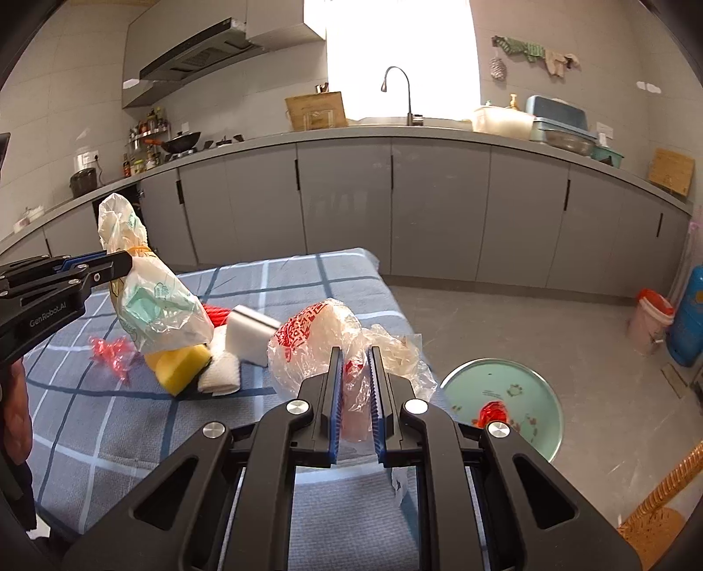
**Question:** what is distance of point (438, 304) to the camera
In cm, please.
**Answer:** 123 centimeters from the camera.

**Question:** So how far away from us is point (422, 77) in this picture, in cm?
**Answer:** Looks like 122 centimeters.

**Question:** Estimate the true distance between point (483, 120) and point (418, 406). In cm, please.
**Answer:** Best guess: 126 centimeters.

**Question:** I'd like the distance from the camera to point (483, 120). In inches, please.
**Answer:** 36 inches or so.

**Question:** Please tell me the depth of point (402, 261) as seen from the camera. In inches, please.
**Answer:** It's 50 inches away.

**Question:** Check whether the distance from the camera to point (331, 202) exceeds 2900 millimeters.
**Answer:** nope

